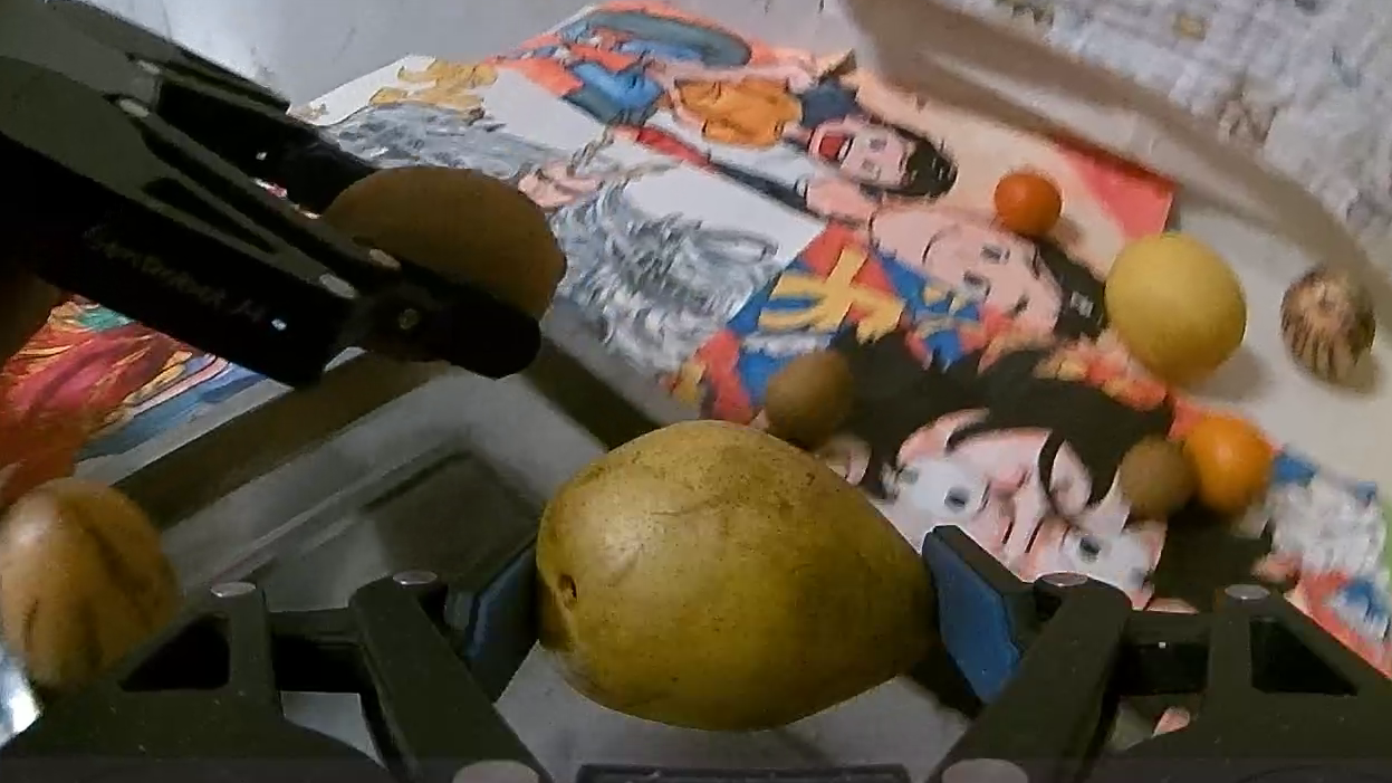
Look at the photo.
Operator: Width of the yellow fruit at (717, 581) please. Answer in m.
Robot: 0.061
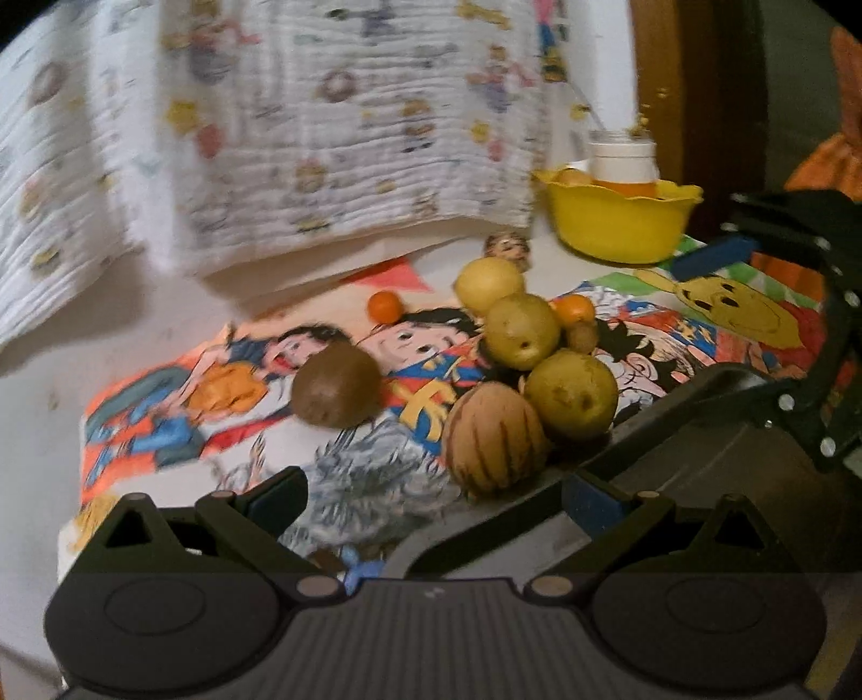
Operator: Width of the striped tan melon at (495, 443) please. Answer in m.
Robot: 0.052
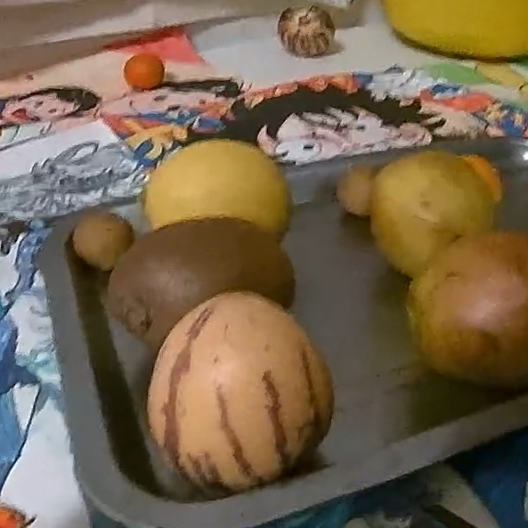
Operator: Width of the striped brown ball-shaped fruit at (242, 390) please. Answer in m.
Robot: 0.050
